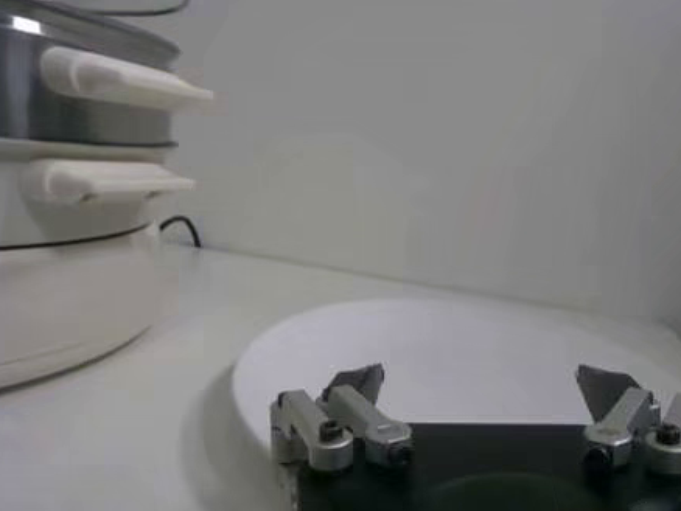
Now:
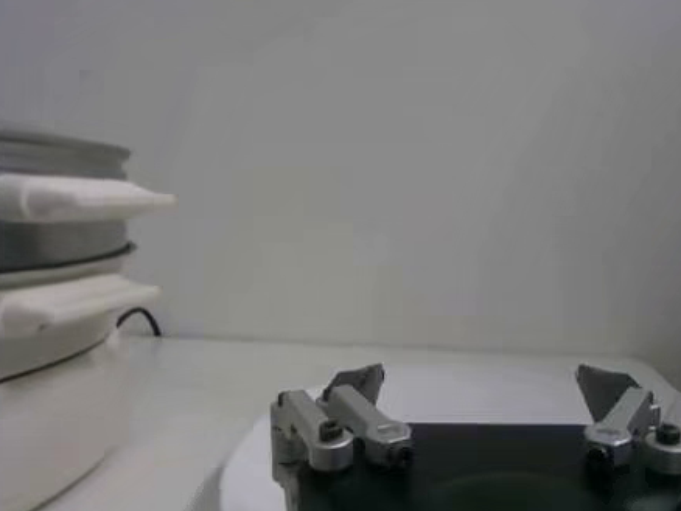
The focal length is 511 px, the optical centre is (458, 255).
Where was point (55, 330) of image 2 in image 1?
[97, 204]
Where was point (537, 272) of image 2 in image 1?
[569, 224]
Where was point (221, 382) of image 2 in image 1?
[251, 292]
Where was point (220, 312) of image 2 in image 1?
[256, 231]
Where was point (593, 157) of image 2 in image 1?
[642, 111]
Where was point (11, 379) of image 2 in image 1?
[58, 245]
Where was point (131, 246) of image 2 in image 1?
[173, 144]
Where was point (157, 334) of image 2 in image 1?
[197, 245]
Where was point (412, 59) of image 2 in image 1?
out of view
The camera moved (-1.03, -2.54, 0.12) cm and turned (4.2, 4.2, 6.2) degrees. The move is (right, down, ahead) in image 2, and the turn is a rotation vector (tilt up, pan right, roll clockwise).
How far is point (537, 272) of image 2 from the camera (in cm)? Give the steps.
Same point in image 1: (569, 224)
Lens distortion: small
Corrected for the turn = (569, 224) rotated by (-4.2, -4.2, -6.2) degrees = (528, 252)
Parallax in y = 252 - 272 = -20 px
Pixels from centre = 252 - 255 = -3 px
Depth = (focal length * move down - pixels from centre * move ahead) / parallax = (511 * (-2.54) - (-3) * 0.12) / (-20) = (-1297.94 - (-0.36)) / (-20) = -1297.58 / (-20) = 64.9 cm
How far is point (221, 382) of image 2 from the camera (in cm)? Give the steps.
Same point in image 1: (251, 292)
Lens distortion: small
Corrected for the turn = (251, 292) rotated by (-4.2, -4.2, -6.2) degrees = (211, 357)
Parallax in y = 357 - 382 = -25 px
Pixels from centre = 357 - 255 = 102 px
Depth = (focal length * move down - pixels from centre * move ahead) / parallax = (511 * (-2.54) - 102 * 0.12) / (-25) = (-1297.94 - 12.24) / (-25) = -1310.18 / (-25) = 52.4 cm
